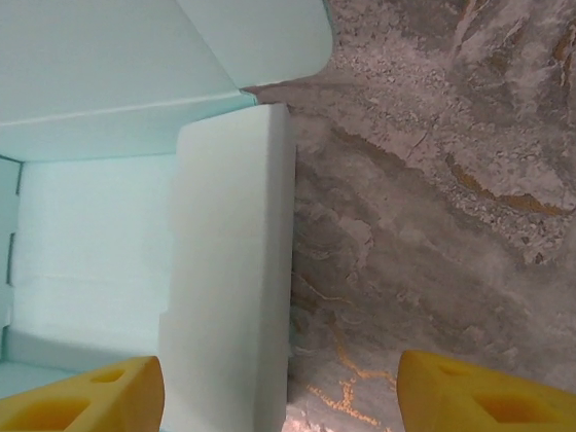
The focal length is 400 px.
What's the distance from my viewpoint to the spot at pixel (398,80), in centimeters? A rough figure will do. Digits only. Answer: 14
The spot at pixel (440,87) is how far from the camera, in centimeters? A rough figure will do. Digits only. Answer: 14
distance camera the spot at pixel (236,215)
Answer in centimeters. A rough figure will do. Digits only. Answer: 11
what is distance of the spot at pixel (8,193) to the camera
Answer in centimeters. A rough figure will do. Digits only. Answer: 19
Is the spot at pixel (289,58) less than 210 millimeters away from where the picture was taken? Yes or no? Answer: yes
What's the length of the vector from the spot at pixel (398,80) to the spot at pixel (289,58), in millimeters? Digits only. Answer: 65
